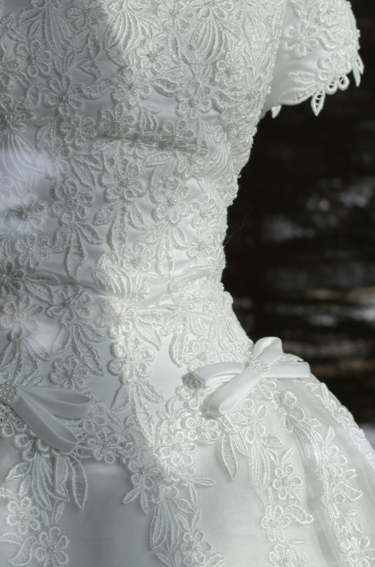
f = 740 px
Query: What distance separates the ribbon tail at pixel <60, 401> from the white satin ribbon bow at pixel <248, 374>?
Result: 16.6 cm
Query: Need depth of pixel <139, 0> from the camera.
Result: 64.2 cm
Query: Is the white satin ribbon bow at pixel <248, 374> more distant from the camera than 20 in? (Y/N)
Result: Y
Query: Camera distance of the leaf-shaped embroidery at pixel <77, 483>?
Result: 56.7 cm
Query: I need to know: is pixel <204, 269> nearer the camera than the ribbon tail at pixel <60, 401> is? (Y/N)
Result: N
